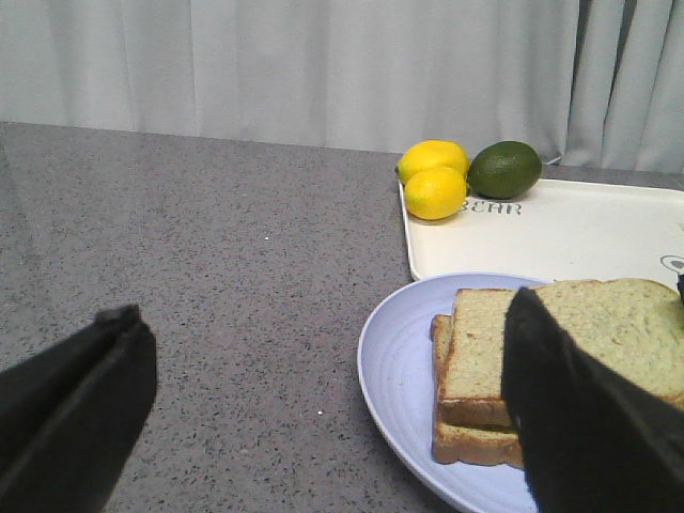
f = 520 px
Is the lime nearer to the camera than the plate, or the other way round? The plate
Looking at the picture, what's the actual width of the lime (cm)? Around 8.2cm
